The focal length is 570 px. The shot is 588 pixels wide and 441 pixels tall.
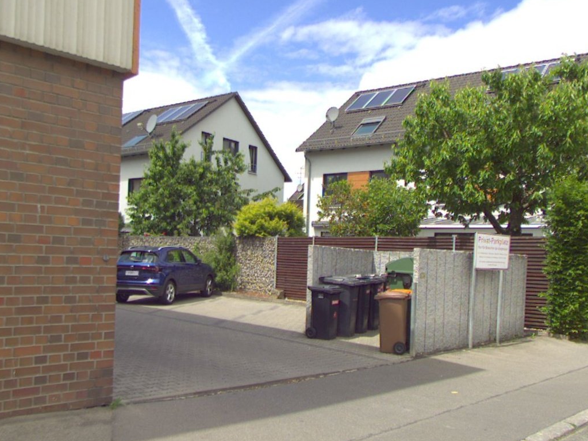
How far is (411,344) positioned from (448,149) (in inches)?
215

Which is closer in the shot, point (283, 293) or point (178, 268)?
point (178, 268)

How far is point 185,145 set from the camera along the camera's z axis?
25875mm

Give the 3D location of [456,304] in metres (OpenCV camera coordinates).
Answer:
(2.66, 1.36, 9.78)

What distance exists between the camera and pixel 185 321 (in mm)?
11457

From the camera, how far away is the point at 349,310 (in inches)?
410

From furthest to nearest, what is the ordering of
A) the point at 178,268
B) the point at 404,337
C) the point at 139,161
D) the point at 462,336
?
the point at 139,161
the point at 178,268
the point at 462,336
the point at 404,337

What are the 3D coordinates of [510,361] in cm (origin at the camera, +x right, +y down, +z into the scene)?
(313, 201, 867)

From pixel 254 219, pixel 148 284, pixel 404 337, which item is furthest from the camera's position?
pixel 254 219

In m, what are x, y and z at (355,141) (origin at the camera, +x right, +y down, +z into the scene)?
(2.84, -3.58, 28.07)

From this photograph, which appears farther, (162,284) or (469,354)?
(162,284)

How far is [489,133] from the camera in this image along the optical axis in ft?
44.5

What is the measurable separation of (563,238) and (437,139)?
4580 millimetres

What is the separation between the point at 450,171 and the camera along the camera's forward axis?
1367 centimetres

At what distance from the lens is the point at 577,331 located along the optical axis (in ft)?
37.6

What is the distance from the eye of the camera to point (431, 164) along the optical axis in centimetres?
1375

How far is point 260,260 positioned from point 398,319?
9.50 meters

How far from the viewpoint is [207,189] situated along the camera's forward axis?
2486 cm

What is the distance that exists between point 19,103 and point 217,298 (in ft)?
42.3

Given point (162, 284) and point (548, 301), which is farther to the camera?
point (162, 284)

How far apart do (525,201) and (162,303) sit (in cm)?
926

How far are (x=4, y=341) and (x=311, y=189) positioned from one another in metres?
25.9

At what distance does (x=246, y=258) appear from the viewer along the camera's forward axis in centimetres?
1845
